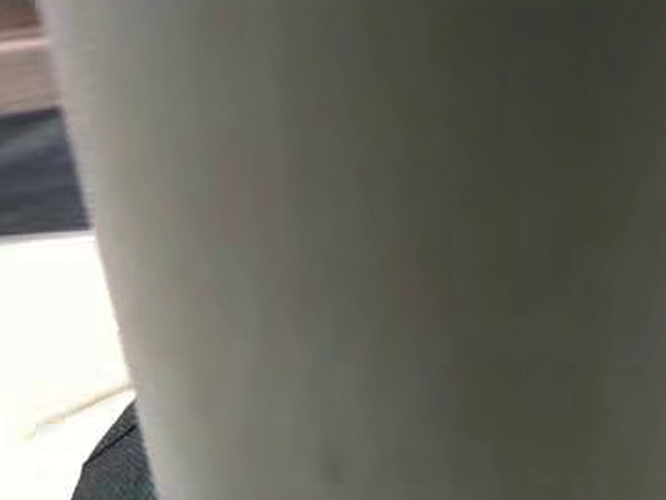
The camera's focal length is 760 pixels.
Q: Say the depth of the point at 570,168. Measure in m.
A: 0.046 metres
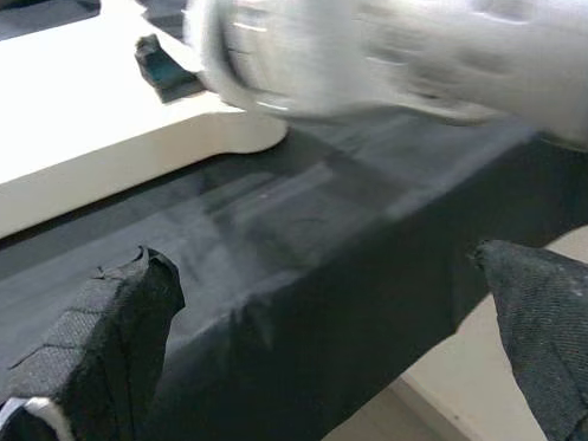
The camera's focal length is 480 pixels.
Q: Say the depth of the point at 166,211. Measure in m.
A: 0.311 metres
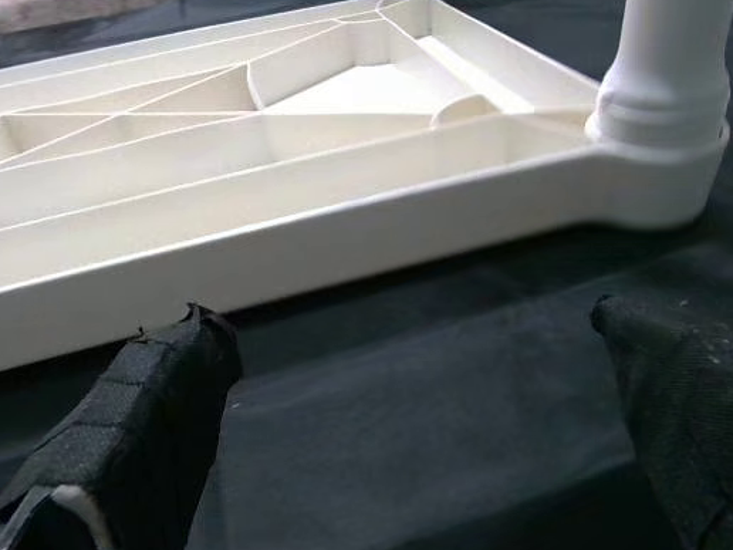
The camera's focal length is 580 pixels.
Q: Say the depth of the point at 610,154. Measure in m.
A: 0.206 metres
